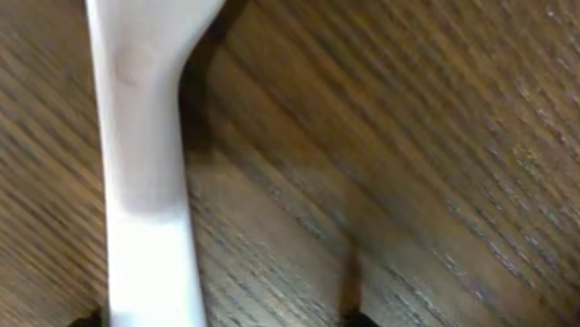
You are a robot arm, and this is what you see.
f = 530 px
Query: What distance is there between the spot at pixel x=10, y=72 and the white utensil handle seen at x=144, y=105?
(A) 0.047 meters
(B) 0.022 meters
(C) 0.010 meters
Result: (B) 0.022 meters
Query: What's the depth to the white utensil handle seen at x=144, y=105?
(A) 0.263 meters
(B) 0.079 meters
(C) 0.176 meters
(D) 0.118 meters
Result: (B) 0.079 meters
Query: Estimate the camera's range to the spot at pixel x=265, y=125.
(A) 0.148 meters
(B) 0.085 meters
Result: (B) 0.085 meters
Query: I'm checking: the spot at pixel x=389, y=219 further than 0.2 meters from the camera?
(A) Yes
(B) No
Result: (B) No
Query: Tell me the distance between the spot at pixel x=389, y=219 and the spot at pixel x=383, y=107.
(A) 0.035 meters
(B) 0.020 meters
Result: (B) 0.020 meters
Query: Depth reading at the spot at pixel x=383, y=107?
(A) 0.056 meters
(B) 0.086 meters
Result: (B) 0.086 meters
